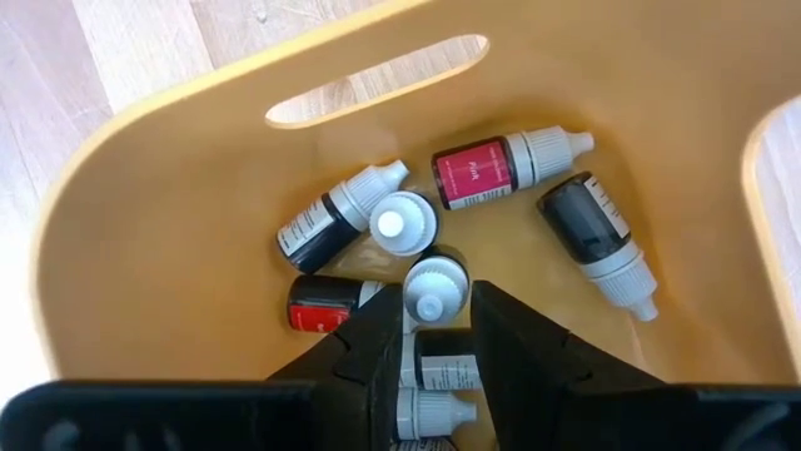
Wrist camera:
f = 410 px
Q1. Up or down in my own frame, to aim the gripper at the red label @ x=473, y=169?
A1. Move the gripper up.

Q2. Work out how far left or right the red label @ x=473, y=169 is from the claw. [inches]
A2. Should be 0.4 inches to the right.

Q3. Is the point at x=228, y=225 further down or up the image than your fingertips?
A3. In the image, the point at x=228, y=225 appears further up.

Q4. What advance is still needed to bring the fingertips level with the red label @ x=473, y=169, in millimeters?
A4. Close to 24 millimeters.

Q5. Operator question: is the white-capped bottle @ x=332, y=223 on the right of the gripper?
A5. no

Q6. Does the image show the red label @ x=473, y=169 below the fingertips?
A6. No.

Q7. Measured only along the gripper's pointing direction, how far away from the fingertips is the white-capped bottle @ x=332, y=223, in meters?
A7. Close to 0.026 meters.

